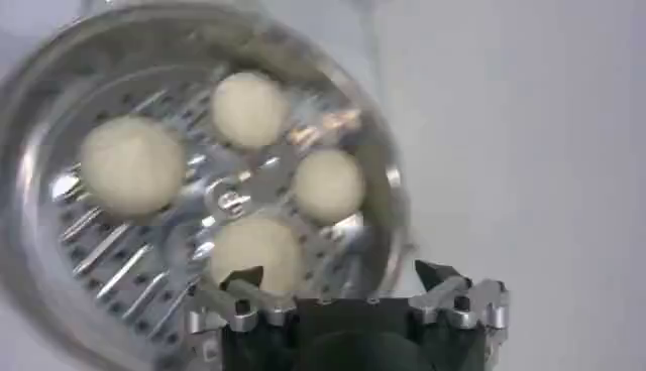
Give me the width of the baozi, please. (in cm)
7.2 cm
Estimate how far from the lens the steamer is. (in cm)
25.5 cm
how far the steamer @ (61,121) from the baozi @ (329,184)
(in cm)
22.5 cm
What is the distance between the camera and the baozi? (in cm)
32.7 cm
